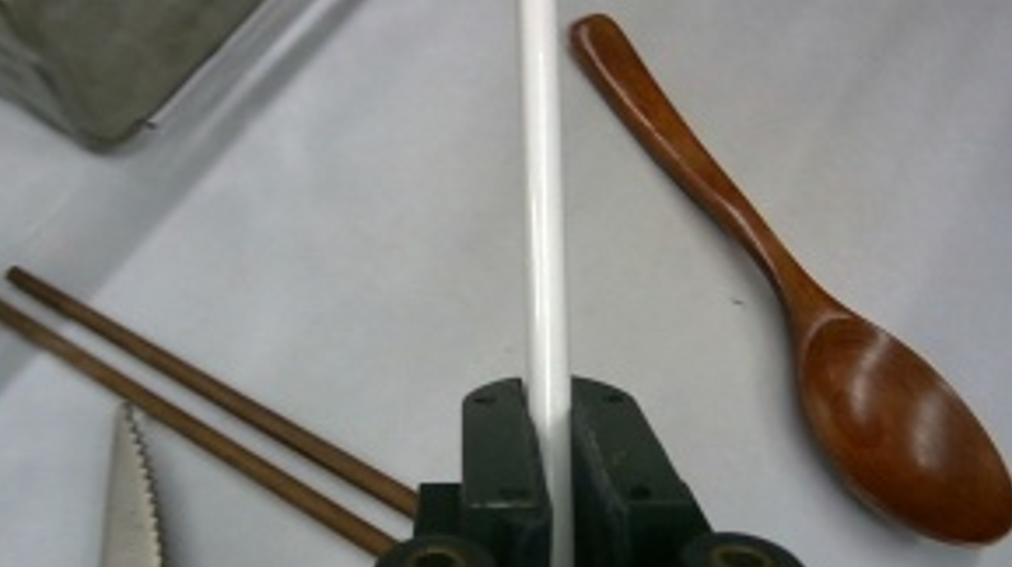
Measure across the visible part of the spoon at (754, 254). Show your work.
Physical size: about 18.0 cm
Edge pixels: (571, 26), (982, 540)
Size in pixels = sqrt((982 - 571)^2 + (540 - 26)^2) = 658 px
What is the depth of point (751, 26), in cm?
24.9
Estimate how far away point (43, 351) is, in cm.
18.8
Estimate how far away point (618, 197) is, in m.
0.221
